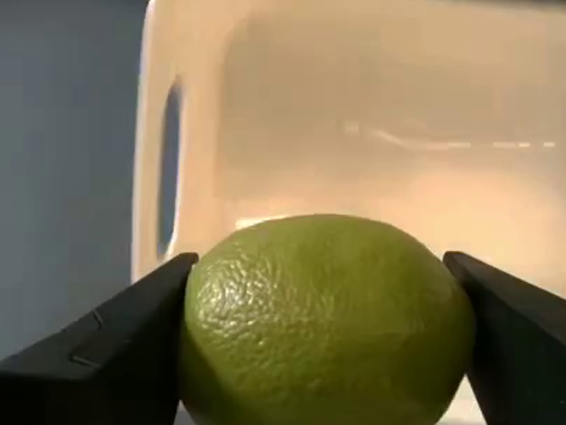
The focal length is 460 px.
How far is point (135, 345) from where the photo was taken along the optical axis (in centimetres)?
6.8

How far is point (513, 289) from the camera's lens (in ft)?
0.270

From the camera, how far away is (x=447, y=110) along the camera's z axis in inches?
8.18

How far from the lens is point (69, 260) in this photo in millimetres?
230

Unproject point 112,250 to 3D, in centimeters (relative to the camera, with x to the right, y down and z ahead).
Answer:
(-8.5, 1.9, 22.9)

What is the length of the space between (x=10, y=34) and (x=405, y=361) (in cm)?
22.8

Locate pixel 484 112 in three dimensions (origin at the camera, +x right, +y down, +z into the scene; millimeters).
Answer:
(94, -46, 207)

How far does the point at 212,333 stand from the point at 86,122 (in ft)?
0.570

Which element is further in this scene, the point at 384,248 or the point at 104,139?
the point at 104,139

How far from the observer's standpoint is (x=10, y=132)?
0.219 metres

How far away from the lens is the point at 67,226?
8.93 inches

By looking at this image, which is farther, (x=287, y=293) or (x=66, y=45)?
(x=66, y=45)

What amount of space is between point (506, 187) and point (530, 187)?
0.012 m

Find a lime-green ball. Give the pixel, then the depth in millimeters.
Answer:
(327, 327), 76 millimeters

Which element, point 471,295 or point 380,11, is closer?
point 471,295

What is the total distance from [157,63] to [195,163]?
1.90 inches

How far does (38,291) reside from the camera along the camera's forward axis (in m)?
0.233

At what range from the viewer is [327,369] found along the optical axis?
0.243 ft
